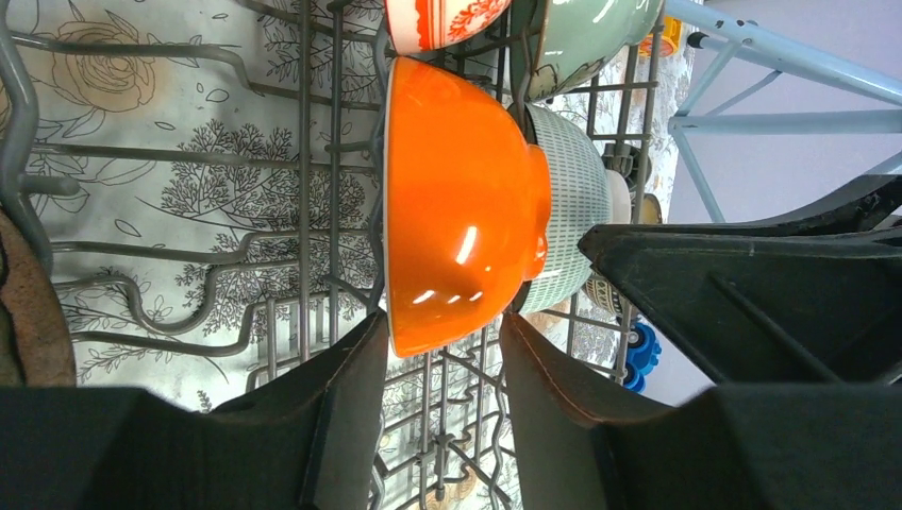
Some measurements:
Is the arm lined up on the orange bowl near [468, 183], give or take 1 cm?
no
